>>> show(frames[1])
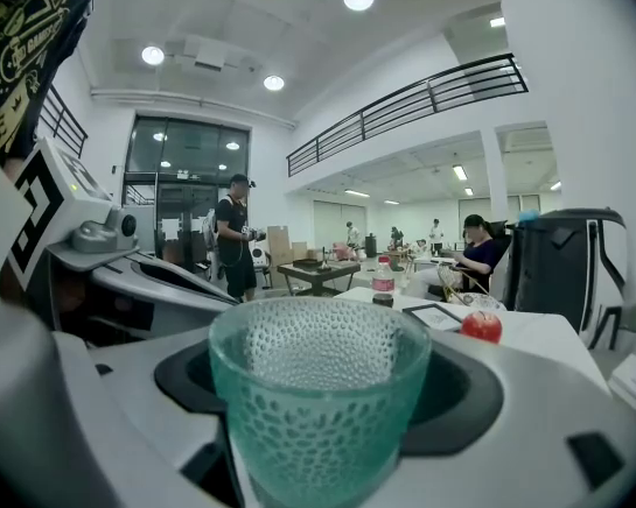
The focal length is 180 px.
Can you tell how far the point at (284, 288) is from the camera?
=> 310 centimeters.
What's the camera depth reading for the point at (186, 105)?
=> 316 centimeters.
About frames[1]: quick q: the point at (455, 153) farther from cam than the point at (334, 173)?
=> Nope.
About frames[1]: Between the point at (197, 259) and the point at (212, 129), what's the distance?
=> 387 centimeters.
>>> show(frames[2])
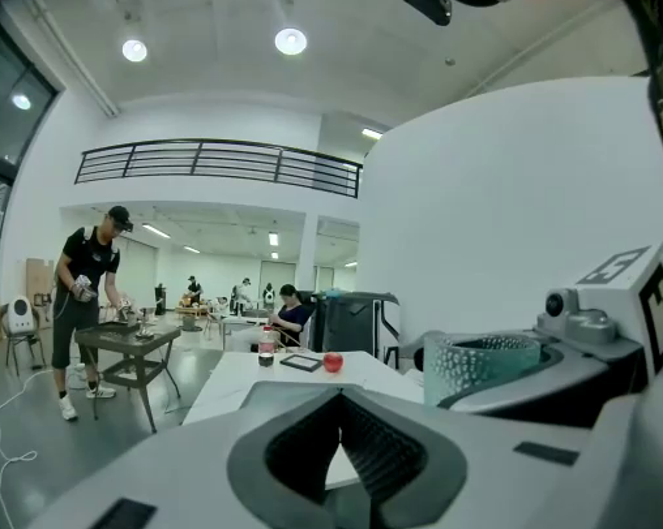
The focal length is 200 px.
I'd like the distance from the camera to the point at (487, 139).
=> 121 centimeters.
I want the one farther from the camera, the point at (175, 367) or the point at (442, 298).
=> The point at (175, 367).
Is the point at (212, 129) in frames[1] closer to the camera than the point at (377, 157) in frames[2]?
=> Nope.
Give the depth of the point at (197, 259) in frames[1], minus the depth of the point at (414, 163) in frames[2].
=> 215 centimeters.
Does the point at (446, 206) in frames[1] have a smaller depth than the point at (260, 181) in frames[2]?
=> Nope.
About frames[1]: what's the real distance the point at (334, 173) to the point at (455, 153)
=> 260 centimeters.
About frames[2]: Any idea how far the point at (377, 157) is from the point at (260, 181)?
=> 198 centimeters.
